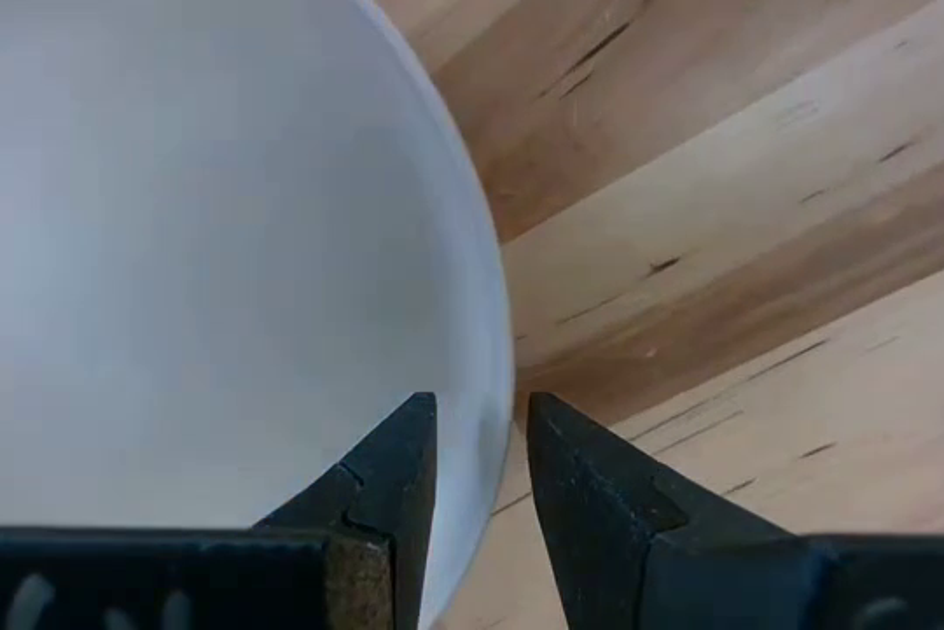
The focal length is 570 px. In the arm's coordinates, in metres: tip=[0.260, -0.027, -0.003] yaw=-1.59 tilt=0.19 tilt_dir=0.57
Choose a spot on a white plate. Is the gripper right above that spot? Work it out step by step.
White plate: at (186, 254)
Going straight down, the gripper lands at: (490, 412)
Error right in the image ≈ -0.066 m
Error up in the image ≈ 0.031 m
Image right, in the arm's axes = (cos(yaw), sin(yaw)) = (cos(-1.59), sin(-1.59)) = (-0.019, -1.000)
Image up, in the arm's axes = (-sin(yaw), cos(yaw)) = (1.000, -0.019)
Move = error right * image right + error up * image up = -0.066 * (-0.019, -1.000) + 0.031 * (1.000, -0.019) = (0.032, 0.065) m
Target = tip + move = (0.260, -0.027) + (0.032, 0.065) = (0.292, 0.038) m
Distance to move = sqrt(0.032^2 + 0.065^2) = 0.072 m
Lined up (within 0.02 m)? 0.072 >= 0.02, so no
